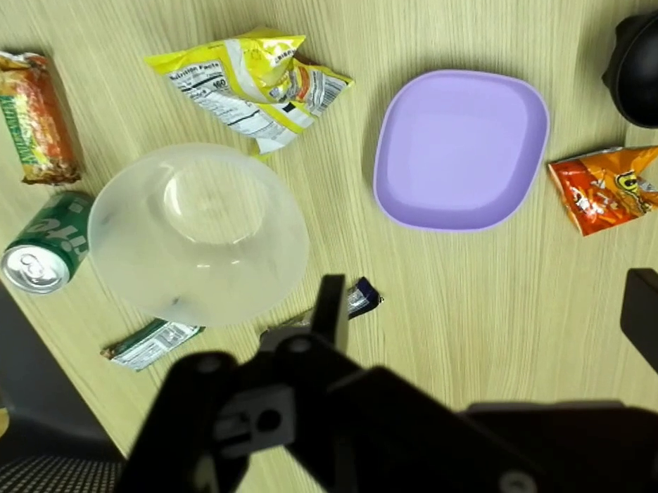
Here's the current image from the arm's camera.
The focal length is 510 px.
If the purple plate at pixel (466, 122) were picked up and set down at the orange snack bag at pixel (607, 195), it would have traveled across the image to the right.
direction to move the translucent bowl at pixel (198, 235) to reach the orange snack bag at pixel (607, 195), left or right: right
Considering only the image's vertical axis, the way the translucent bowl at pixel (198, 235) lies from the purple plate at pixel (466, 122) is down.
